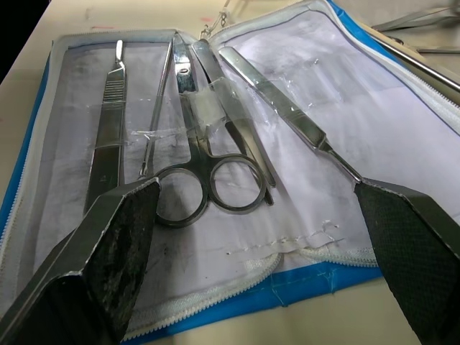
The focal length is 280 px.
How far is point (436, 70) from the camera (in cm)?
14.8
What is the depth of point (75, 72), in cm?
13.6
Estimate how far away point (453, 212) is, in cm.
8.8
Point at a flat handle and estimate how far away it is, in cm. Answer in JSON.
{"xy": [108, 122], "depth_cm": 11.5}
